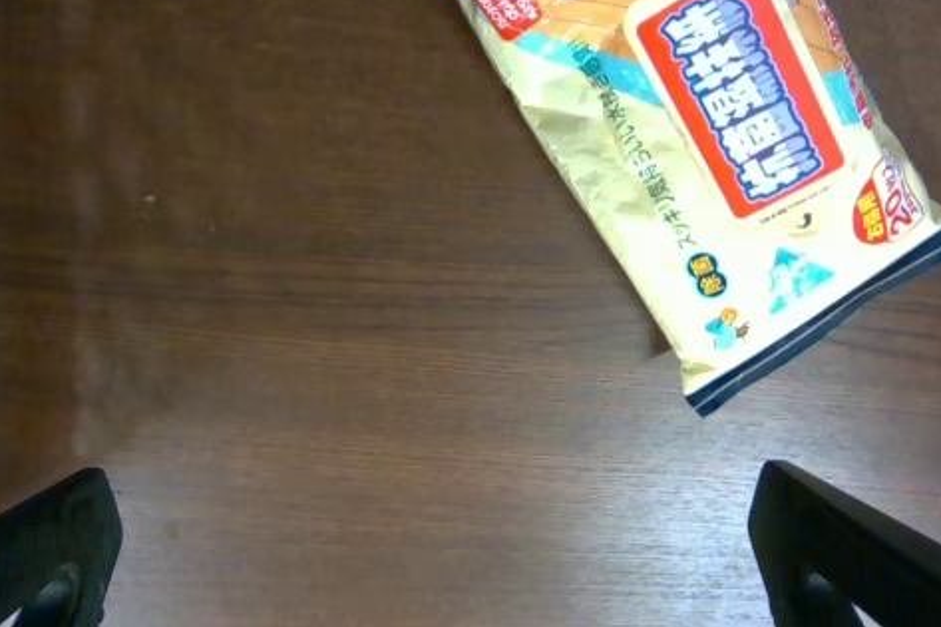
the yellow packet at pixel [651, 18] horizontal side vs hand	right
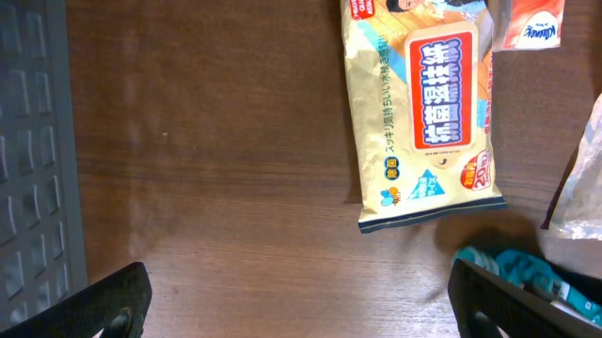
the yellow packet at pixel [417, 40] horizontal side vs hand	right
